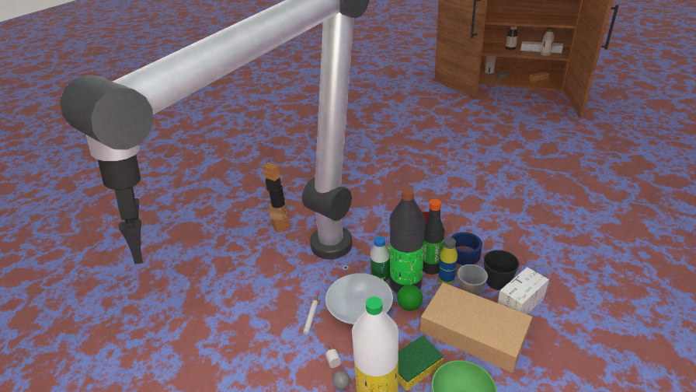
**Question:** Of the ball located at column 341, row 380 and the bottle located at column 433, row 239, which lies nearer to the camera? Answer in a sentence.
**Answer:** Between the ball located at column 341, row 380 and the bottle located at column 433, row 239, the one closer to the camera is the ball.

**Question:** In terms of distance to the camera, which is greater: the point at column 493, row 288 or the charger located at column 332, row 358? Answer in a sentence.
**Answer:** As for the point at column 493, row 288 and the charger located at column 332, row 358, the farther away is the point at column 493, row 288.

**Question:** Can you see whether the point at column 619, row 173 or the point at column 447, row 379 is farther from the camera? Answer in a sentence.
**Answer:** Of the pair the point at column 619, row 173 and the point at column 447, row 379, the one farther out is the point at column 619, row 173.

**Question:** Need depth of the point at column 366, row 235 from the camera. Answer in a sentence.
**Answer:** The point at column 366, row 235 has a depth from the camera of 1.5 metres.

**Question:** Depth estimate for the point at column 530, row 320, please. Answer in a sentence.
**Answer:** In camera coordinates, the point at column 530, row 320 has a depth of 1.1 metres.

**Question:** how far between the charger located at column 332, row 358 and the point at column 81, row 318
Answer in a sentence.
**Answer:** The point at column 81, row 318 lies at a distance from the charger located at column 332, row 358 of about 0.7 metres.

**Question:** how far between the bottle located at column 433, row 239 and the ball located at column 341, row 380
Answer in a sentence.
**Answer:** Taking depth into account, the bottle located at column 433, row 239 and the ball located at column 341, row 380 are 0.4 metres apart.

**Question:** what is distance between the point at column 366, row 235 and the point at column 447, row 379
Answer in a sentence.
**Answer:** Measured in 3D, the distance from the point at column 366, row 235 to the point at column 447, row 379 is 0.6 metres.

